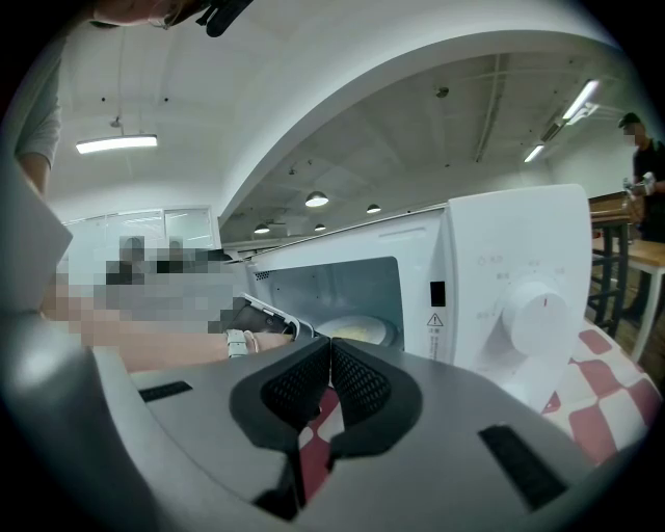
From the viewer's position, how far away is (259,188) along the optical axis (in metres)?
3.92

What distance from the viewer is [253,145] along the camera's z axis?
1.61m

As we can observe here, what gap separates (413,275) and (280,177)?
4408 mm

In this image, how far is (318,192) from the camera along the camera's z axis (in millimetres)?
3198

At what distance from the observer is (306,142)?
2806 mm

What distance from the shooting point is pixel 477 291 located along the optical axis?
0.08 meters

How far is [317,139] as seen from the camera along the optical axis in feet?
9.15

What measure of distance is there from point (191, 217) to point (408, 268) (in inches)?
147.82

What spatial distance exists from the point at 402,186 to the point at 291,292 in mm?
6151

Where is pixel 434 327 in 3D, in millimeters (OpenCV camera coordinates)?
(88, 55, 118)

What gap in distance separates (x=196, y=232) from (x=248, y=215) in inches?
120.71

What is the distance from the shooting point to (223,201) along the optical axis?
8.230ft

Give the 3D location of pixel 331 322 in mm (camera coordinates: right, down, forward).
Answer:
(-6, 146, 384)

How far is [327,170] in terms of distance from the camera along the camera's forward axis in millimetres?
3871

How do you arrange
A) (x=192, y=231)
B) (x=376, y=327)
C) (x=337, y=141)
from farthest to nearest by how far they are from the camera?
1. (x=337, y=141)
2. (x=192, y=231)
3. (x=376, y=327)

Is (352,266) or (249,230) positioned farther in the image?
(249,230)

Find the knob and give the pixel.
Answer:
(534, 311)

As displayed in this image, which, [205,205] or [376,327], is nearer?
[376,327]
